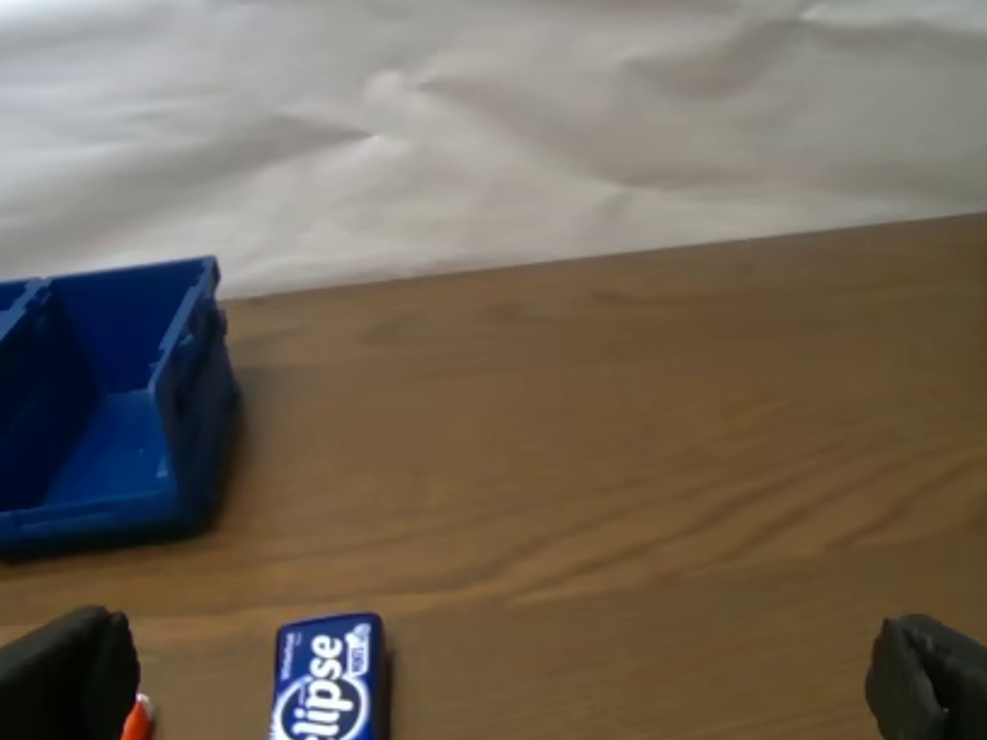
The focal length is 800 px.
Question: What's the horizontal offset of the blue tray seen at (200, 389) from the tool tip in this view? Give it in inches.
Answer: 6.4 left

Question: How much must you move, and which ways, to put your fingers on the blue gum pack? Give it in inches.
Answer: 2.5 left; 5.8 down; 4.0 forward

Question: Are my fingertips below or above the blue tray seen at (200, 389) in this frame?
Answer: below

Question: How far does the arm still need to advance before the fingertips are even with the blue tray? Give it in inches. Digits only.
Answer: 10.7

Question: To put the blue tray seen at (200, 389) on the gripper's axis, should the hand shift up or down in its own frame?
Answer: down

